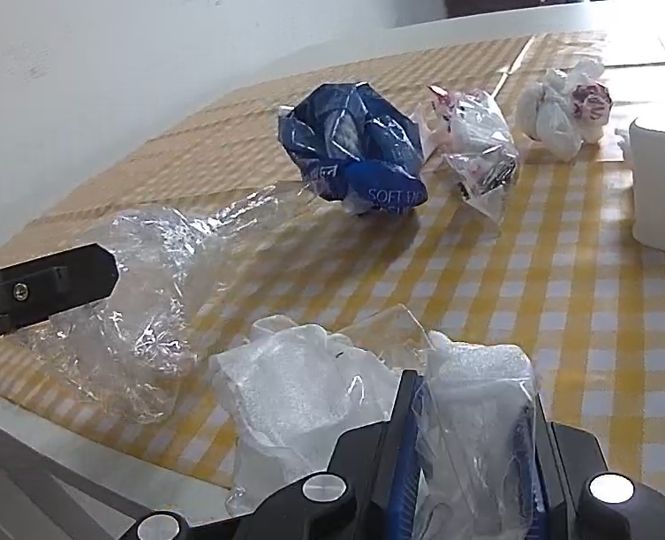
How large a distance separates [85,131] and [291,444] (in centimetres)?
92.9

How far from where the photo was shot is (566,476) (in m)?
0.076

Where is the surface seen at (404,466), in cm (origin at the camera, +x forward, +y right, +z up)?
(8.7, 1.1, -3.3)

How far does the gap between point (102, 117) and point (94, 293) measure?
2.866ft

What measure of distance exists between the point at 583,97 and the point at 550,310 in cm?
18.9

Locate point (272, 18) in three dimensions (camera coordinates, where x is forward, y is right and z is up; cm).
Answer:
(131.8, -18.6, 65.2)

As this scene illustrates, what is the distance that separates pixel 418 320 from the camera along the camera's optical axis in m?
0.239

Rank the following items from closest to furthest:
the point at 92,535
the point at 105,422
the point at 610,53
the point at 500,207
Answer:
the point at 105,422
the point at 500,207
the point at 610,53
the point at 92,535

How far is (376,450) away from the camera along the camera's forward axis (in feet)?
0.301

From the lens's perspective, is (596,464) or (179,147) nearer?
(596,464)

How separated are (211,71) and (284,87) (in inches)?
14.14

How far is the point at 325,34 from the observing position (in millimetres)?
1532

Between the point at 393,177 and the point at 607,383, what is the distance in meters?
0.147

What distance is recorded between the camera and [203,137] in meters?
0.730

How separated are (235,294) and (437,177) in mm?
159

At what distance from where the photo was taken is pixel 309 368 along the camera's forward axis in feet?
0.471

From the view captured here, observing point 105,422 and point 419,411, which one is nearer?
point 419,411

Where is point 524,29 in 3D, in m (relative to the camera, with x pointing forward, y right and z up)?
(0.803, 0.305, 0.407)

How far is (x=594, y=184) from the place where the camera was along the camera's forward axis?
293mm

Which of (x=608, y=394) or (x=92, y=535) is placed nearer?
(x=608, y=394)

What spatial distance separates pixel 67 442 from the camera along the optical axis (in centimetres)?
24.4

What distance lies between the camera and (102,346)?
174mm

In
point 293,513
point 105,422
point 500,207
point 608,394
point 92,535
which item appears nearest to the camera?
point 293,513
